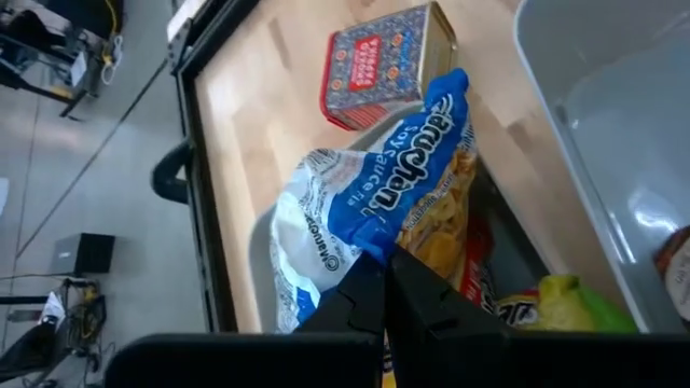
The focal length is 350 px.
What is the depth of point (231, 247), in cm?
34.6
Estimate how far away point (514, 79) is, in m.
0.21
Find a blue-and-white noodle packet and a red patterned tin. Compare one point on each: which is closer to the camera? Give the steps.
Blue-and-white noodle packet: pixel (371, 199), depth ≈ 10.9 cm
Red patterned tin: pixel (384, 63), depth ≈ 22.0 cm
Comparison: 10.9 < 22.0
Closer to the camera: blue-and-white noodle packet
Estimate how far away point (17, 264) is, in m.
3.71
